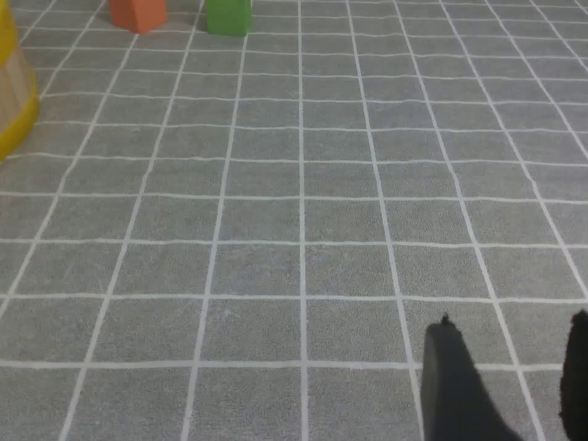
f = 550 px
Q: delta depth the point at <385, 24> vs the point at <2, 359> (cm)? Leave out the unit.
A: 28.6
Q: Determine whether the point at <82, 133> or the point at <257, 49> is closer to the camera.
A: point at <82, 133>
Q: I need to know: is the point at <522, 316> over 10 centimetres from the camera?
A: yes
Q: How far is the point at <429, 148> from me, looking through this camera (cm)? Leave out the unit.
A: 38.5
